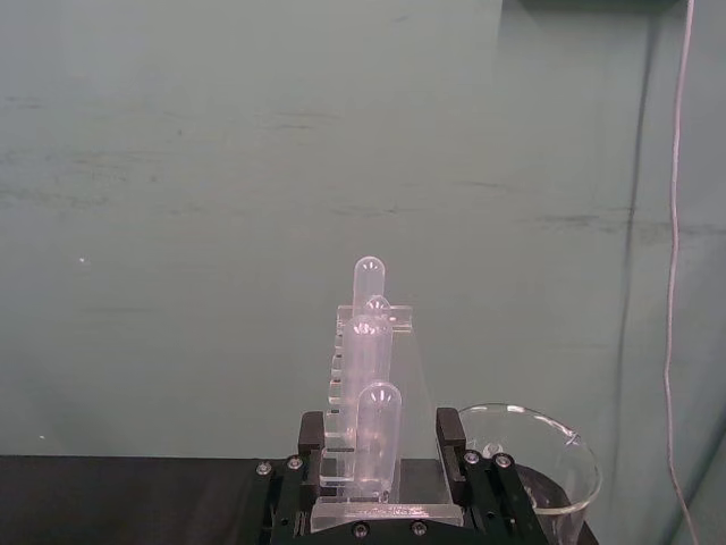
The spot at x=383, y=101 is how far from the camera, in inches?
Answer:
It's about 24.8in away.
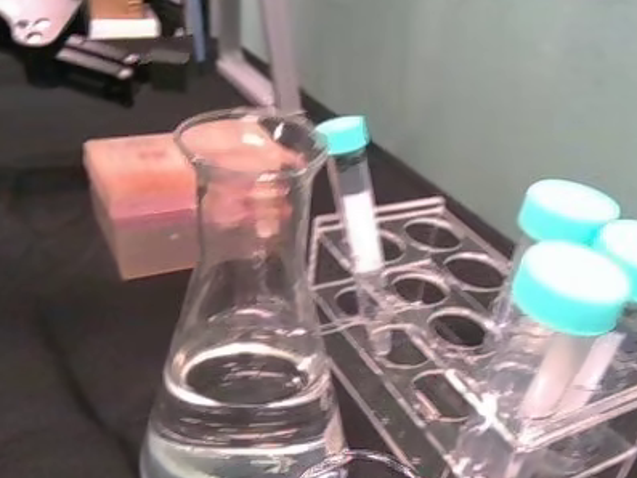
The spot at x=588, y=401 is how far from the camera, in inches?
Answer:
It's about 8.8in away.
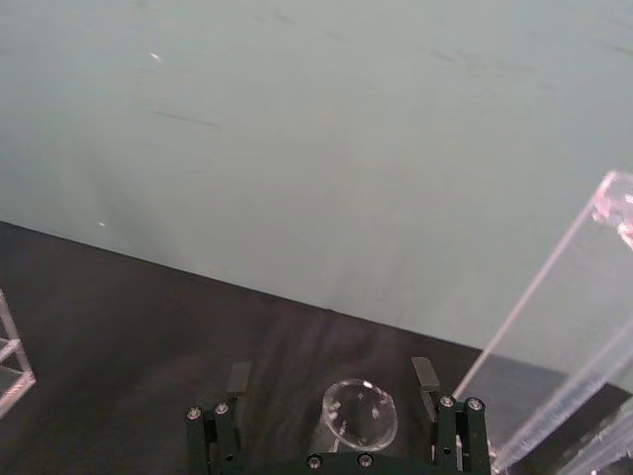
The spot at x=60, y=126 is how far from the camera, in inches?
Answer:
It's about 27.0in away.
